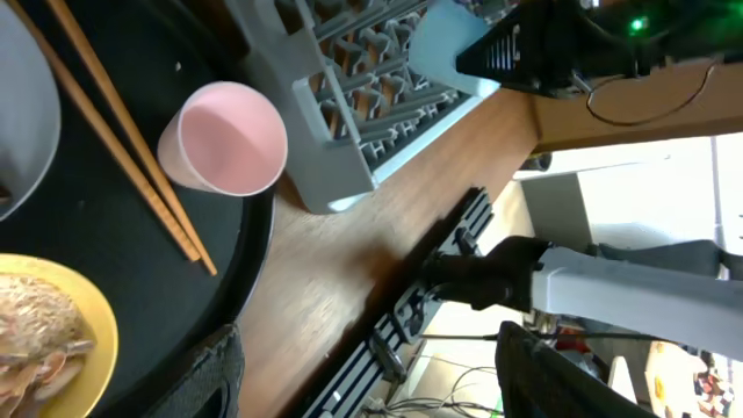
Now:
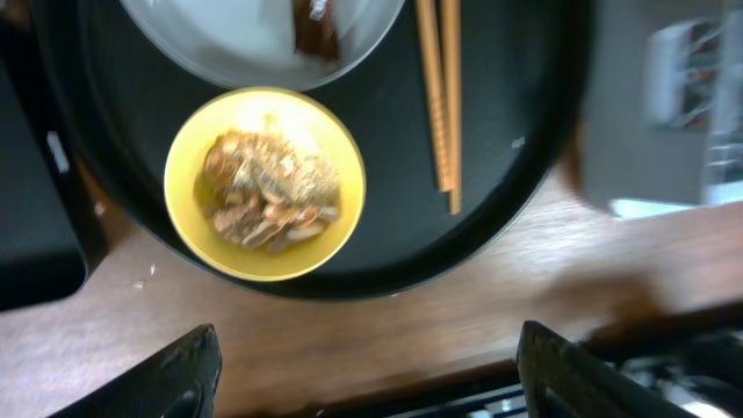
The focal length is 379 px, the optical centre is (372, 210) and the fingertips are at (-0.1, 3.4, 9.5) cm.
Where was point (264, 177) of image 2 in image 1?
out of view
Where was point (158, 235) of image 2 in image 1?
out of view
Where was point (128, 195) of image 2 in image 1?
out of view
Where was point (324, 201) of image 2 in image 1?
[68, 335]
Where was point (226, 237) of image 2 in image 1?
out of view
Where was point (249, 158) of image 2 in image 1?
out of view
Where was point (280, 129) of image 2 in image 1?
out of view
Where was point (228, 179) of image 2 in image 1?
out of view
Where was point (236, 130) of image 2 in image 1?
out of view
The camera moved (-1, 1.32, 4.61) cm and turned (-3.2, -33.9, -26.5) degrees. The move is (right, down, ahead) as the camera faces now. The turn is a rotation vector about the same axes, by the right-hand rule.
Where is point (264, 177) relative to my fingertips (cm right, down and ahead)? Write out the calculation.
Same point in image 1: out of view, so can't triangulate
Depth by eye ≈ 26.1 cm
Right of the camera = (x − centre x) × depth ÷ focal length = (264 − 372) × 26.1 ÷ 379 = -7.4 cm
Down from the camera = (y − centre y) × depth ÷ focal length = (177 − 210) × 26.1 ÷ 379 = -2.3 cm
From the fingertips = (right, down, depth) − fingertips = (-7.4, -2.3, 26.1) − (-0.1, 3.4, 9.5) = (-7.3, -5.7, 16.6) cm
If I closed now, would that point be between the fingertips? no
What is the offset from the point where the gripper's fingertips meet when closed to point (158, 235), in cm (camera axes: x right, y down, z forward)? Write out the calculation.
Same point in image 1: out of view, so can't triangulate
Depth by eye ≈ 26.1 cm
Right of the camera ≈ -14.9 cm
Down from the camera ≈ 1.7 cm
From the fingertips = (right, down, depth) − fingertips = (-14.9, 1.7, 26.1) − (-0.1, 3.4, 9.5) = (-14.8, -1.7, 16.6) cm
If I closed now, would that point be between the fingertips? no
